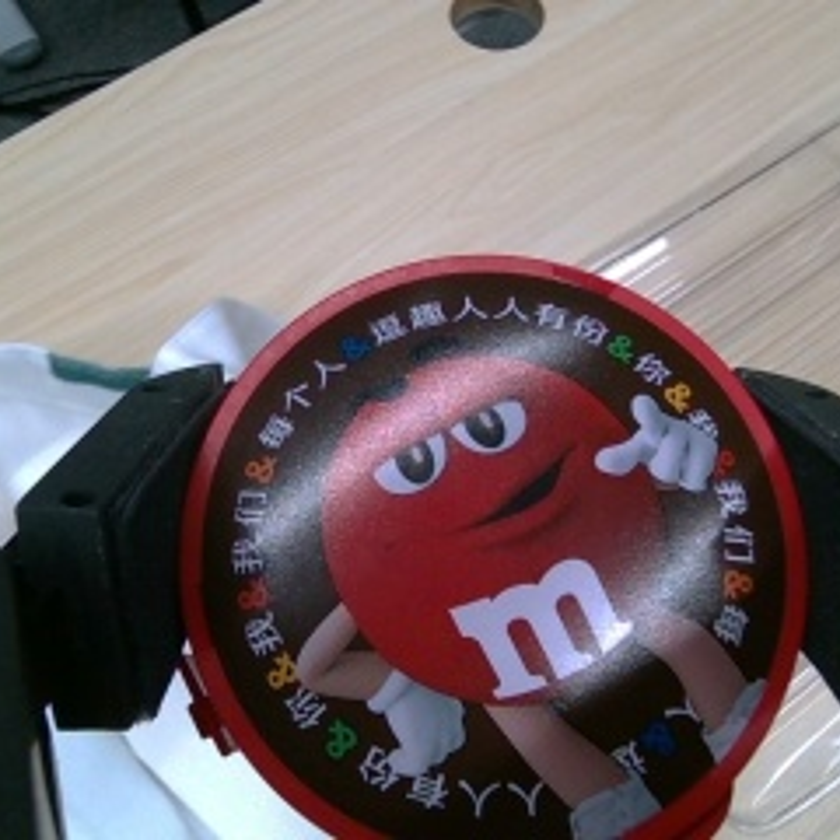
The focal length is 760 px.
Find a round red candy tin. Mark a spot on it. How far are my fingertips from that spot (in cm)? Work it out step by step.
Where the fingertips would meet: at (496, 463), depth ~ 11.2 cm
Round red candy tin: at (491, 561), depth ~ 8.1 cm
Forward = object depth - fingertip depth = 8.1 - 11.2 = -3.1 cm
Right of the fingertips ~ -0.3 cm
Down from the fingertips ~ 0.9 cm
Total distance = sqrt(forward**2 + right**2 + down**2) = sqrt((-3.1)**2 + (-0.3)**2 + 0.9**2) = 3.2 cm
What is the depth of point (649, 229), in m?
0.347
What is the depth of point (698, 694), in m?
0.078
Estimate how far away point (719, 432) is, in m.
0.084
